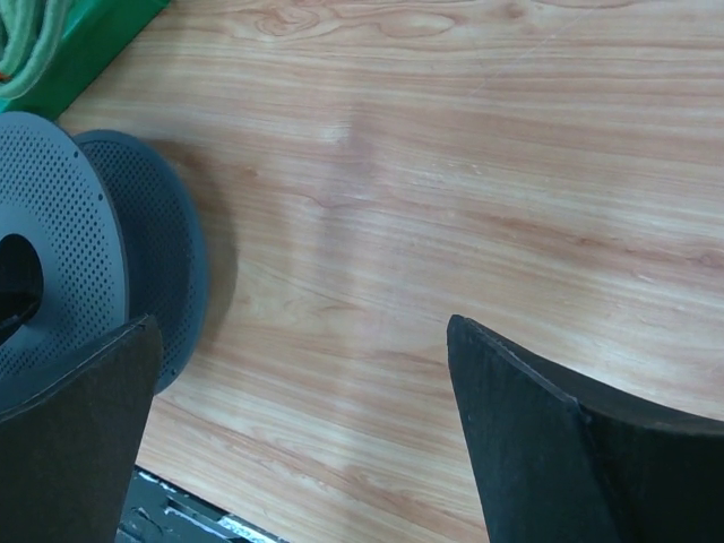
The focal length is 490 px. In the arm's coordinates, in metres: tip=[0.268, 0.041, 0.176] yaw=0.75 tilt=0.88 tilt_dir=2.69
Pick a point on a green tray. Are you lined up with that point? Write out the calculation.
Green tray: pixel (106, 22)
Going straight down, the gripper lands at: (406, 278)
Error right in the image ≈ -0.199 m
Error up in the image ≈ 0.176 m
Image right, in the arm's axes = (cos(yaw), sin(yaw)) = (cos(0.75), sin(0.75)) = (0.732, 0.682)
Image up, in the arm's axes = (-sin(yaw), cos(yaw)) = (-0.682, 0.732)
Move = error right * image right + error up * image up = -0.199 * (0.732, 0.682) + 0.176 * (-0.682, 0.732) = (-0.266, -0.007) m
New position = tip + move = (0.268, 0.041) + (-0.266, -0.007) = (0.002, 0.034) m
Distance to move = sqrt((-0.266)^2 + (-0.007)^2) = 0.266 m
Lined up (within 0.02 m)? 0.266 >= 0.02, so no
